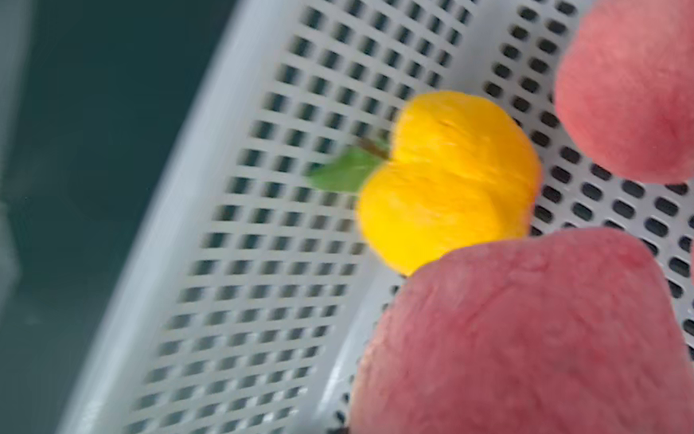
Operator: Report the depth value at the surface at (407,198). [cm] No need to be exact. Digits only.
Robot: 19
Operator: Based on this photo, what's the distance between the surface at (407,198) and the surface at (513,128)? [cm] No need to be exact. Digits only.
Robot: 5
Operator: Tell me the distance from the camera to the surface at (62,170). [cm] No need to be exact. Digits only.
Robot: 41
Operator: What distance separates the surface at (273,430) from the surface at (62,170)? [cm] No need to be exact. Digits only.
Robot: 22
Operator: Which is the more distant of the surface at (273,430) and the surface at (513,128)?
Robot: surface at (273,430)
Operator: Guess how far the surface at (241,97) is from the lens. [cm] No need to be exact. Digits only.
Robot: 20
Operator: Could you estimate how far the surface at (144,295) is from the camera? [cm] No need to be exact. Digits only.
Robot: 22
